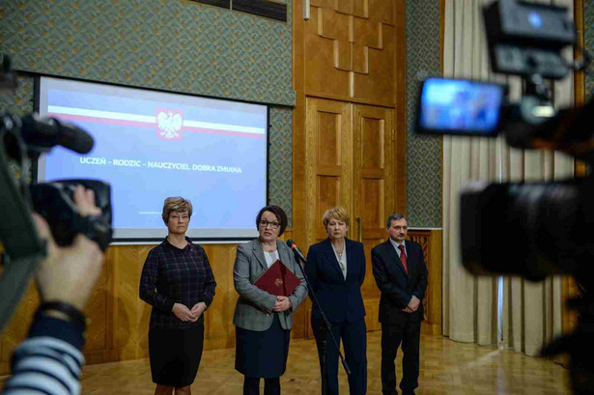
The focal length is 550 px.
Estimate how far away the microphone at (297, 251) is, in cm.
317.2
